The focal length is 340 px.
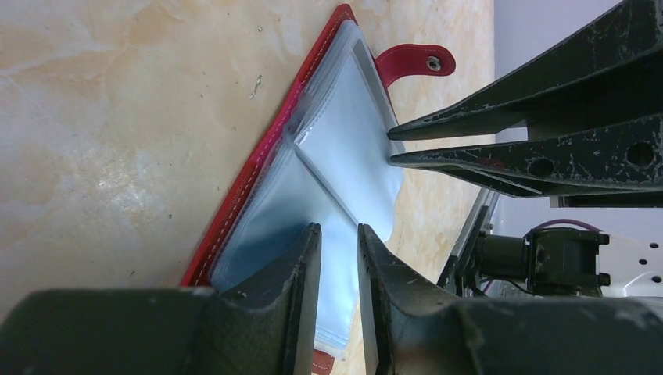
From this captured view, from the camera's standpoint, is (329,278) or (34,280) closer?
(34,280)

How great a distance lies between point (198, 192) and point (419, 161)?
4.32 inches

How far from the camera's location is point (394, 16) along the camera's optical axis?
22.7 cm

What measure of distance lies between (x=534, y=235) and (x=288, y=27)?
17.02 inches

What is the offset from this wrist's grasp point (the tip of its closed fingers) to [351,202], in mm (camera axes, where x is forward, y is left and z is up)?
(20, -7, 12)

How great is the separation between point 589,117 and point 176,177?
0.519 ft

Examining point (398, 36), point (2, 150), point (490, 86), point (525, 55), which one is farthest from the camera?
point (525, 55)

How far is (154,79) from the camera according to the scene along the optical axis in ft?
0.31

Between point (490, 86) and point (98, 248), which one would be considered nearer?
point (98, 248)

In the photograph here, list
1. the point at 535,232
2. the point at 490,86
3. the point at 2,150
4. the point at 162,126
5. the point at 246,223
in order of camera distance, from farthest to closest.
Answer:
the point at 535,232 > the point at 490,86 > the point at 246,223 > the point at 162,126 > the point at 2,150

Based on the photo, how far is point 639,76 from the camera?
4.59 inches

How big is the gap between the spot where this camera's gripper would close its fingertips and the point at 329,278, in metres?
0.03

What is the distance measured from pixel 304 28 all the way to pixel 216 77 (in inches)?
2.21

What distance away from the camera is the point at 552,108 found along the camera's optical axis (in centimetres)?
14.4

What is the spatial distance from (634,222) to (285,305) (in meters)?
0.80

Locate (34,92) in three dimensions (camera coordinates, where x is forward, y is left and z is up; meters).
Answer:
(0.072, 0.065, 0.021)

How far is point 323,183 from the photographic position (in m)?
0.15

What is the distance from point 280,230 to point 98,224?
6.3cm

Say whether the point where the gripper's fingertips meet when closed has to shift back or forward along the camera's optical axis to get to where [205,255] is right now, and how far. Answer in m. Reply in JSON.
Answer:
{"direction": "back", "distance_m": 0.040}

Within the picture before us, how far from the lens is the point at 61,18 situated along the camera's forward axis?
75 millimetres

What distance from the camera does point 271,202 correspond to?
127 millimetres

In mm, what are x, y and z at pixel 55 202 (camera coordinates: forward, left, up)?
(76, 64, -3)

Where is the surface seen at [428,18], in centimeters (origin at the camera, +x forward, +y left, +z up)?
(28.7, -7.9, 14.5)

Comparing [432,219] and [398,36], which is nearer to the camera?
[398,36]

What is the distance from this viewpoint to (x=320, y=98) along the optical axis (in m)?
0.14

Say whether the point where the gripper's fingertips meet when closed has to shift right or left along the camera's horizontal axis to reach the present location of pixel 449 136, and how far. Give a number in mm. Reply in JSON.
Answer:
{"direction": "right", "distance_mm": 62}

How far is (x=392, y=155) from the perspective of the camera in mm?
202
